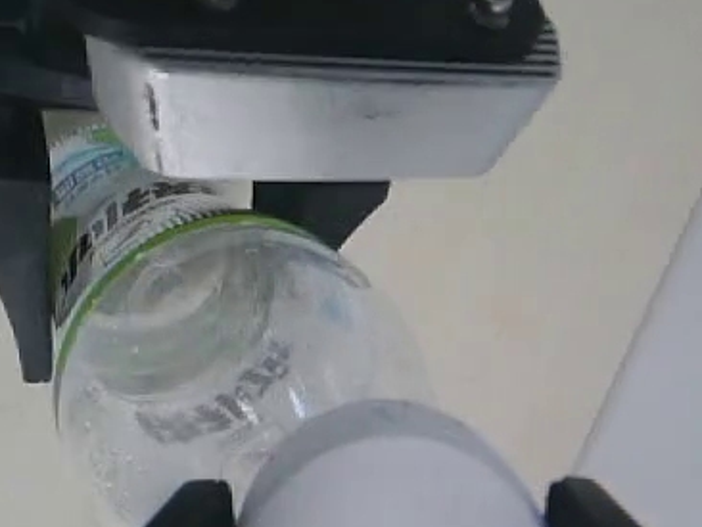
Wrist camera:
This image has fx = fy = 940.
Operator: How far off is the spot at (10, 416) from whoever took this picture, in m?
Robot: Depth: 0.322 m.
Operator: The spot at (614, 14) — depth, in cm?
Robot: It's 41.6 cm away.
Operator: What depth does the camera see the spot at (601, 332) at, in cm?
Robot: About 46.1 cm from the camera.
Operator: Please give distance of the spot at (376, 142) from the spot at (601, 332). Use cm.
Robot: It's about 35.4 cm.
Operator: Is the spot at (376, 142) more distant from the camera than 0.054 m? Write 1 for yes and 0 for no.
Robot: 1
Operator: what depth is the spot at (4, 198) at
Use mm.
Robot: Depth: 178 mm.
